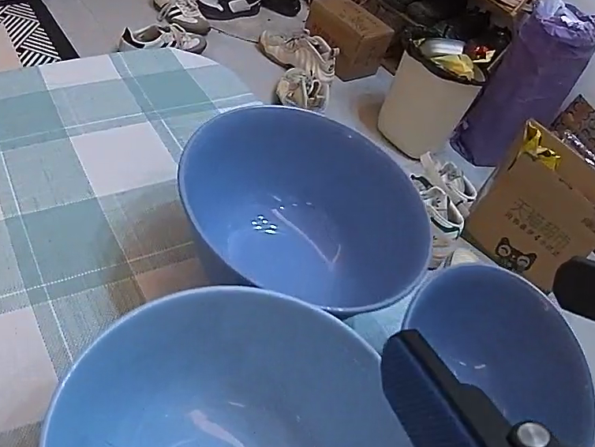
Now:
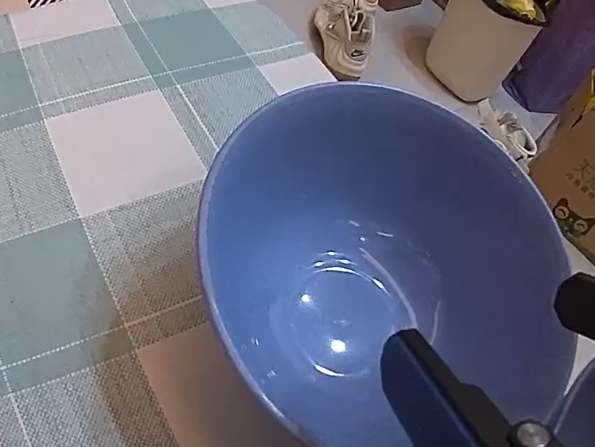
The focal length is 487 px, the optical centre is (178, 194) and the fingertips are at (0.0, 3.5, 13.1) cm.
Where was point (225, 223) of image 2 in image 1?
[199, 194]
